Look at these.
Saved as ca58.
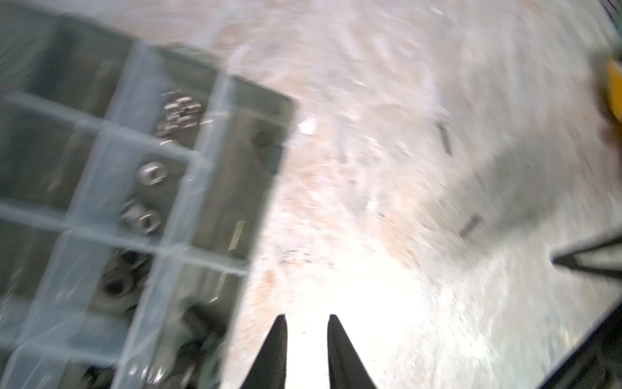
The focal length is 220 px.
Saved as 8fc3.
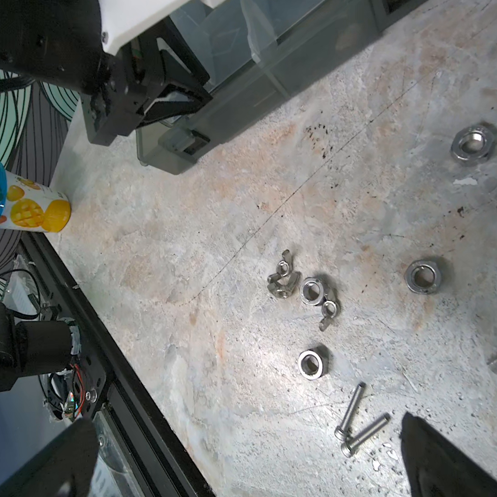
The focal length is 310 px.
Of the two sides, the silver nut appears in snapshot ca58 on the left.
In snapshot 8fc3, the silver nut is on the right.
